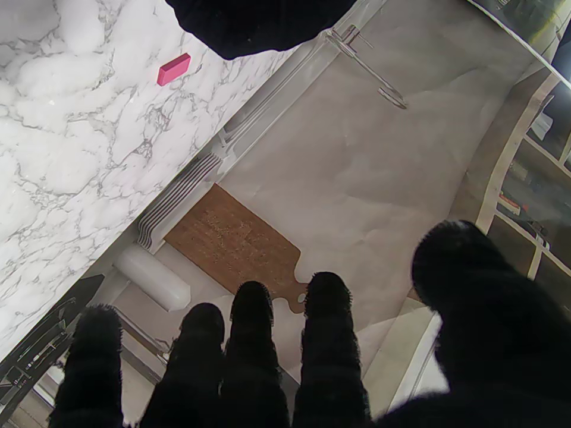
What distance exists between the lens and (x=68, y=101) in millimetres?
222

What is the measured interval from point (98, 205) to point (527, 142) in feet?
3.65

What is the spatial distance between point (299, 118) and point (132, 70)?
22.44 inches

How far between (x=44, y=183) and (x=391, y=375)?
26.55 inches

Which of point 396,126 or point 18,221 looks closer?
point 18,221

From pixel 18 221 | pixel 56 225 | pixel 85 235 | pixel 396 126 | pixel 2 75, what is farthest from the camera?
pixel 396 126

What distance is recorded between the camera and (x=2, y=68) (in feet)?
0.52

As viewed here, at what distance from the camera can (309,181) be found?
29.78 inches

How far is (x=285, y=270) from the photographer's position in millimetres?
678

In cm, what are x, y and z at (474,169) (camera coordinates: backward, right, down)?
(-90.1, 48.3, -11.6)

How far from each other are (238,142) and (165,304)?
1.267 feet

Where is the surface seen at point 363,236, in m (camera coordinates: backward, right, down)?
(-0.748, 0.171, 0.051)

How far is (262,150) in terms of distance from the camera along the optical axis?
0.75 meters

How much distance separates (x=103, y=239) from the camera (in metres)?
0.50

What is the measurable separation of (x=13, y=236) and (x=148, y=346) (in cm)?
37.4

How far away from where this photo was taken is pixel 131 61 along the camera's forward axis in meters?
0.26

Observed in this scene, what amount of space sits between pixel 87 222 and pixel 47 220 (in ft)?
0.31

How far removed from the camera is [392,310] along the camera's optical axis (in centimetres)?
70.9

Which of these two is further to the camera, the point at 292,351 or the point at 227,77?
the point at 292,351

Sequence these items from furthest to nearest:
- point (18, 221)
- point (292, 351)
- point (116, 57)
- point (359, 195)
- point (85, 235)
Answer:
point (359, 195)
point (292, 351)
point (85, 235)
point (18, 221)
point (116, 57)

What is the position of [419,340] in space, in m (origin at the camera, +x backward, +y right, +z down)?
(-0.701, 0.273, 0.261)

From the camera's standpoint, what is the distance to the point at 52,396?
50.3 centimetres

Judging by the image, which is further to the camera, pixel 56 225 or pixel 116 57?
pixel 56 225
